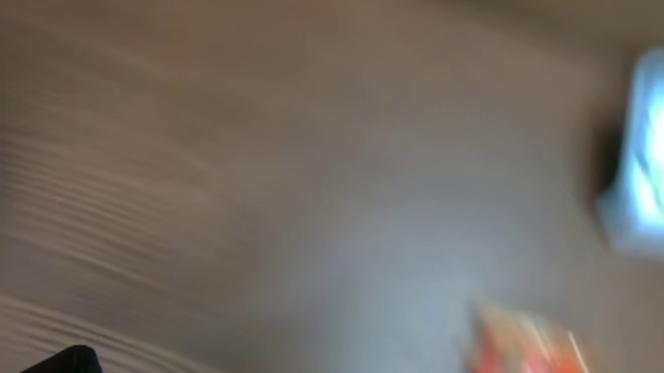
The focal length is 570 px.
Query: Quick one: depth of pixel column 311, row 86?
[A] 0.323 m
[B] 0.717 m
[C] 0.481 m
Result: C
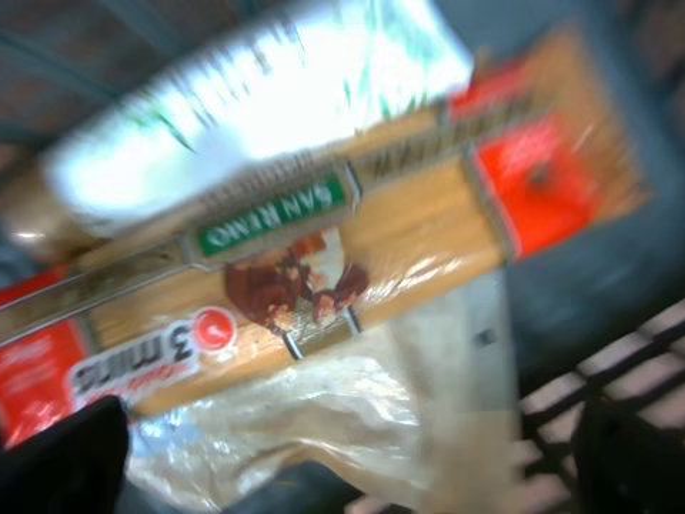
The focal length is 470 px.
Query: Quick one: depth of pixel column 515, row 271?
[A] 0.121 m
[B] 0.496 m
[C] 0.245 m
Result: C
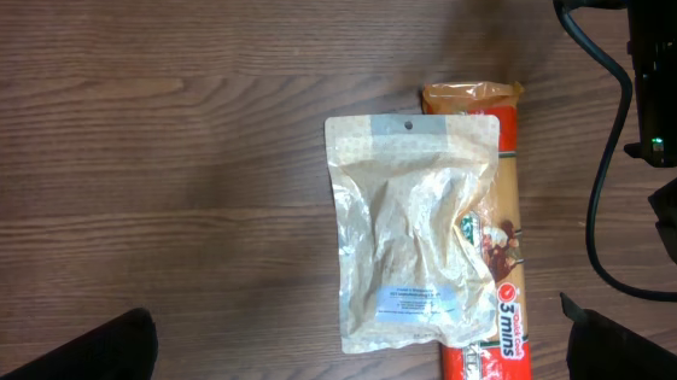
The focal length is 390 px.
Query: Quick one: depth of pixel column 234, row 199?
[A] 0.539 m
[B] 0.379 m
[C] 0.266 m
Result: B
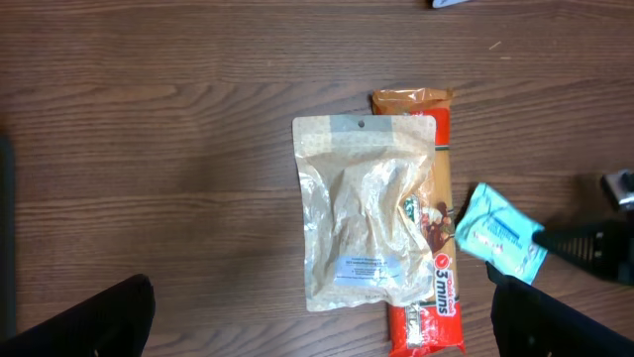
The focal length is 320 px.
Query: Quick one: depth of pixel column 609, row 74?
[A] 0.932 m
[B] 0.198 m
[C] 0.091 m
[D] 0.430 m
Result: D
